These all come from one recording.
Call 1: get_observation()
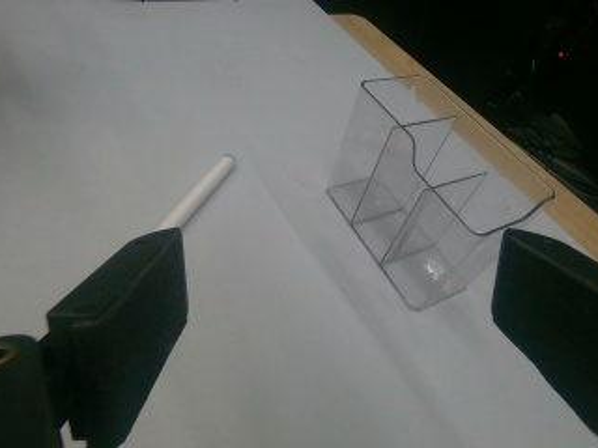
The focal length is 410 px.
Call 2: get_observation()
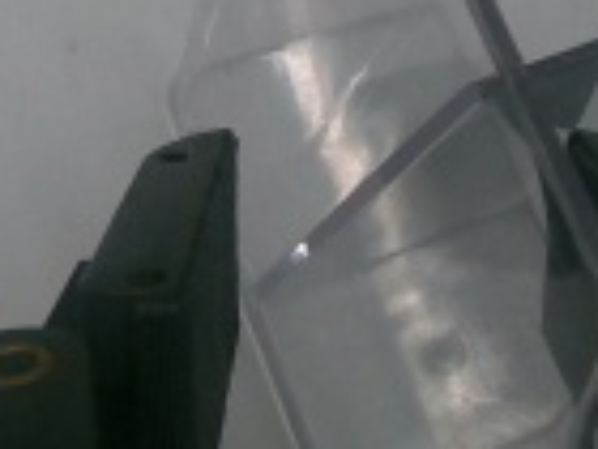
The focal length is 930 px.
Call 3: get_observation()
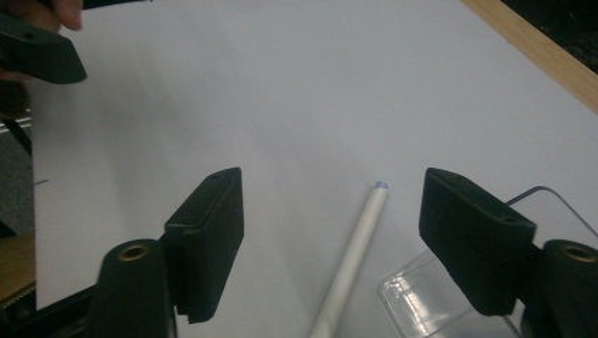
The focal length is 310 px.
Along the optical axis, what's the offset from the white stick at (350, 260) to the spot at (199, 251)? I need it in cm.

-14.4 cm

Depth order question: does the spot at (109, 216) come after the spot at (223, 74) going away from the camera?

no

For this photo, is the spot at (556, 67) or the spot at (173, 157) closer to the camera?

the spot at (173, 157)

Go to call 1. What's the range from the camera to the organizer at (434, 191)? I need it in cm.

23.6 cm

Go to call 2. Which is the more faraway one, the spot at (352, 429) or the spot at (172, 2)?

the spot at (172, 2)

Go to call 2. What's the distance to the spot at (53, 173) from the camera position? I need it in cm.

15.9 cm

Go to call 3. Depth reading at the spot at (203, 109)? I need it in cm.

27.9 cm

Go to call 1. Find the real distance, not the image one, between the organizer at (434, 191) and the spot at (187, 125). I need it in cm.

22.9 cm

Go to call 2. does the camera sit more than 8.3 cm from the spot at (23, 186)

yes

